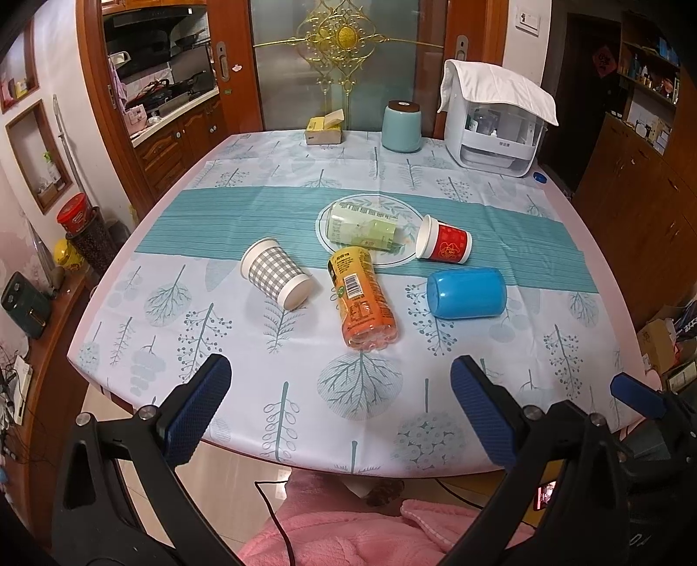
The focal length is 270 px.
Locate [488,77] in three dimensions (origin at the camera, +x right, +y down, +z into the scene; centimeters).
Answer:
(36.5, -49.1, 45.2)

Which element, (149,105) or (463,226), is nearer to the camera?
(463,226)

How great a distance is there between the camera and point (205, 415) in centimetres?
8.3

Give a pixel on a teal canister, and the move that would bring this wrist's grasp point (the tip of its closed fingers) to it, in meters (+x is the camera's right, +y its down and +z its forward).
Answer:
(402, 127), offset (0.165, -0.439, 0.510)

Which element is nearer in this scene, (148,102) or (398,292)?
(398,292)

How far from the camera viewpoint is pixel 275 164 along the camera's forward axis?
660 millimetres

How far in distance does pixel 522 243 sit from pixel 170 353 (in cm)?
66.8

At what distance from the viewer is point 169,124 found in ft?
4.124

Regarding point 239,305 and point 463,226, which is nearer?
point 239,305

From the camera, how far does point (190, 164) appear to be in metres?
1.570

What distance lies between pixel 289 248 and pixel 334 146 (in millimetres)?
433

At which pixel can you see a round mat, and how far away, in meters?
(410,252), 0.448 meters

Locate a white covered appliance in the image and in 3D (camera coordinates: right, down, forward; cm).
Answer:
(495, 126), at (40.7, -39.5, 54.6)

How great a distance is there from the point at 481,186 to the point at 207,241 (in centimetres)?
65.6

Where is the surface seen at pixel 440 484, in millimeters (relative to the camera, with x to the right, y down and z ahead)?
(377, 799, 737)

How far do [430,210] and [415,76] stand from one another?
1.815 feet

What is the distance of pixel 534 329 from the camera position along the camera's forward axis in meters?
0.341

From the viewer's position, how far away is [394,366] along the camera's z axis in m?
0.321

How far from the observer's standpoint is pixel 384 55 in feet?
2.094

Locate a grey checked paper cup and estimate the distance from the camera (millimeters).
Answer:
(275, 273), 344 millimeters

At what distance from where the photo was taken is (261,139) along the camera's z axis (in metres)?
0.790

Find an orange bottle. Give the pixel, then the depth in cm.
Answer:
(362, 298), 31.4 cm

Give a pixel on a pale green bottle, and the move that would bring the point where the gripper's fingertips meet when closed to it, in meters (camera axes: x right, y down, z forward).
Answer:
(362, 224), offset (0.032, -0.113, 0.281)
